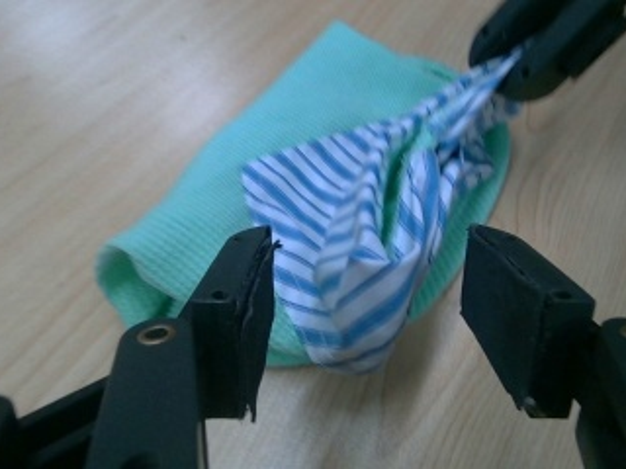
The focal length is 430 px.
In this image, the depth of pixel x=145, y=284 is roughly 6.4 inches.
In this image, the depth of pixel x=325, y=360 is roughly 4.6 inches.
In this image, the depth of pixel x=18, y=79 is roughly 10.4 inches.
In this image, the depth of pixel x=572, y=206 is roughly 6.8 inches.
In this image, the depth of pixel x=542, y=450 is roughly 5.0 inches.
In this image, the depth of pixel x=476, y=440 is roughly 5.2 inches.
